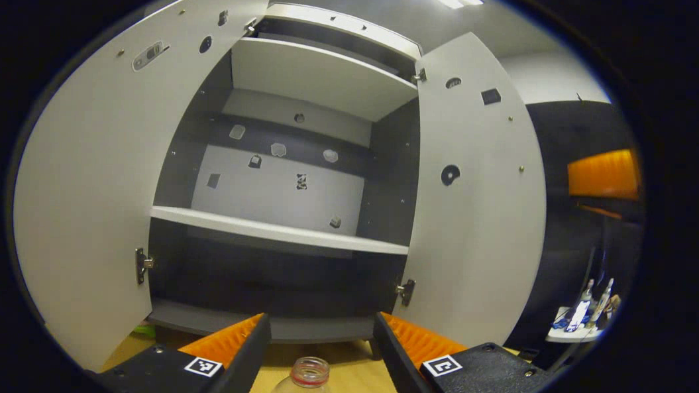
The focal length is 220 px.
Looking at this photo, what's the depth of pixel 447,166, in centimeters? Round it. 37 centimeters
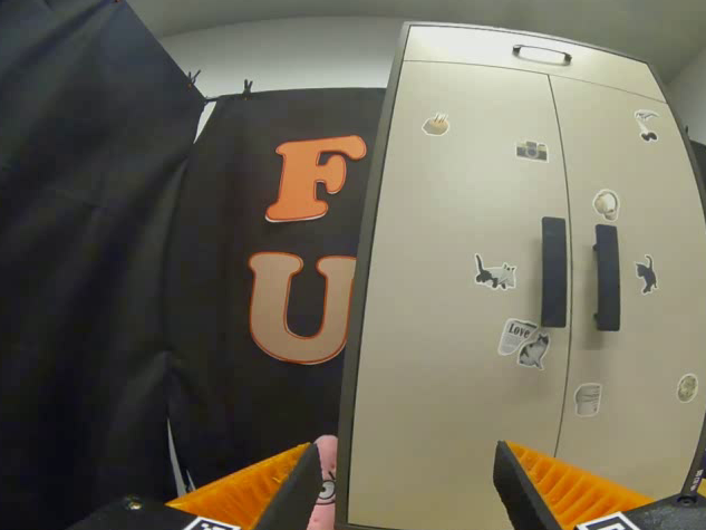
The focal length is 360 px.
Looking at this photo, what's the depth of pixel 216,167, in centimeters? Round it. 104 centimeters
